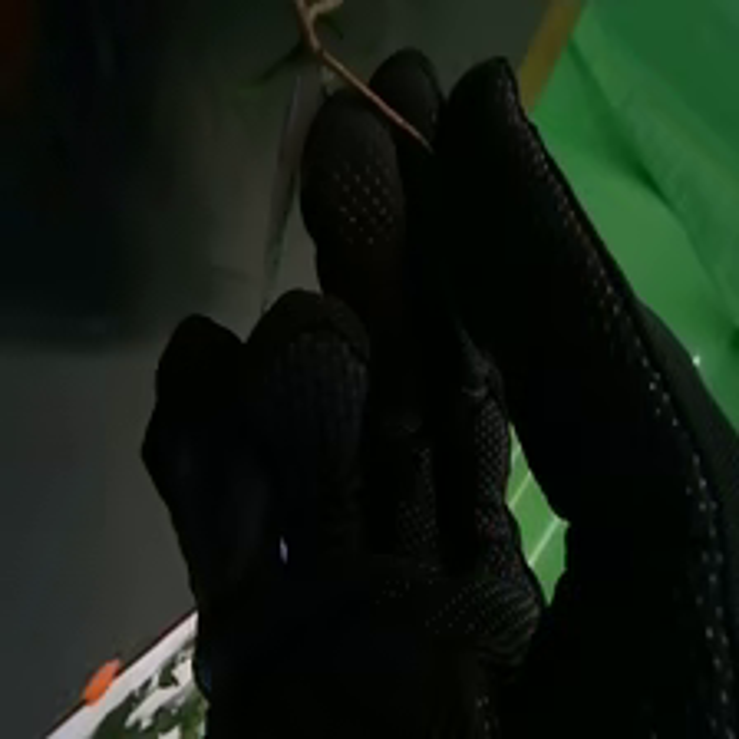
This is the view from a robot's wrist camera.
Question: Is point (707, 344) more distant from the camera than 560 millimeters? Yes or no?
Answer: Yes

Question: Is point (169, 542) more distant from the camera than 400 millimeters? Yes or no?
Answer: No

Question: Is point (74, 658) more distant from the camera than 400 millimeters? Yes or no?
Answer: No

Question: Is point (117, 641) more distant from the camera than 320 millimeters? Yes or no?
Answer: No

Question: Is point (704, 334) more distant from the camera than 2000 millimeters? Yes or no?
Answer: No

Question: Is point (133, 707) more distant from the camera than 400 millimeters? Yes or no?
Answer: No

